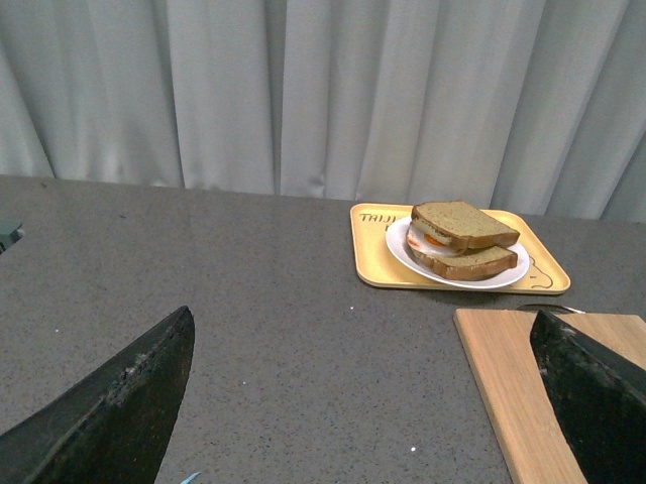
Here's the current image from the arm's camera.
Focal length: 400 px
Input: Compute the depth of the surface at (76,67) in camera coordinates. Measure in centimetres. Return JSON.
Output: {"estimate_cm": 65.3}
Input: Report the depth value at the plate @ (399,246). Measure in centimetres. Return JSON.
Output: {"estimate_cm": 58.5}
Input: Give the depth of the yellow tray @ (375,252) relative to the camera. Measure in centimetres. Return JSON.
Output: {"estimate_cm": 61.8}
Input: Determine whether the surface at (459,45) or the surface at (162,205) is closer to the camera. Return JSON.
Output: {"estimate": "surface at (459,45)"}
